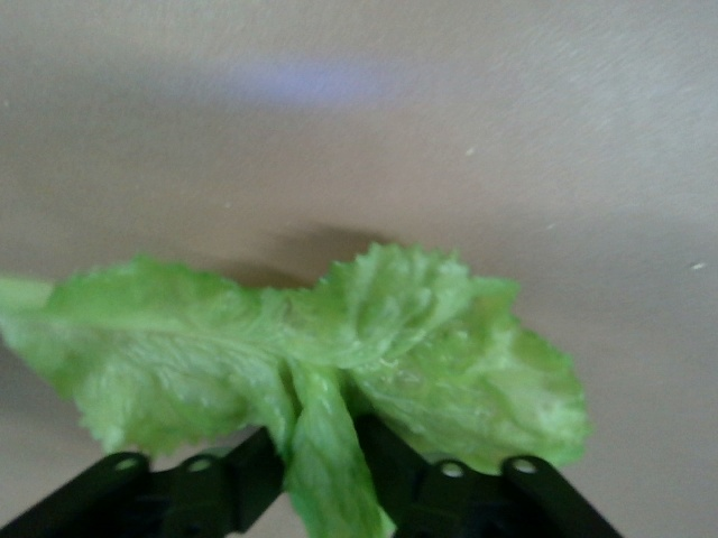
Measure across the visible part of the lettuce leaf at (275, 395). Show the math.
Physical size ≈ 13.6 cm
Opposite edges: (77, 406), (577, 380)
Size in pixels = sqrt((577 - 77)^2 + (406 - 380)^2) = 501 px
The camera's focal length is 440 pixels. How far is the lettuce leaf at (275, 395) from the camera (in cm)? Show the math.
Depth = focal length * physical size / size in pixels = 440 * 13.6 / 501 = 11.9 cm
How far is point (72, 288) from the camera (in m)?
0.114
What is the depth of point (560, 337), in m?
0.135
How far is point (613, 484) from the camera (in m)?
0.156
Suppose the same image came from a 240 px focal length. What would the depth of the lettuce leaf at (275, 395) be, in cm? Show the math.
Depth = focal length * physical size / size in pixels = 240 * 13.6 / 501 = 6.5 cm
